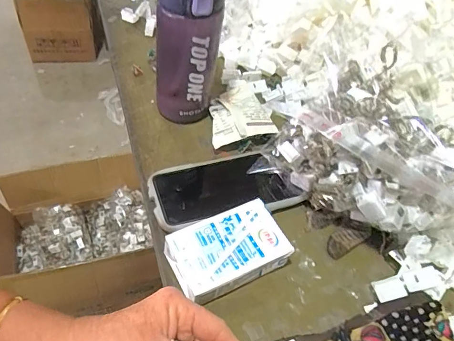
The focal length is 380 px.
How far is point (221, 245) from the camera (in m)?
0.357
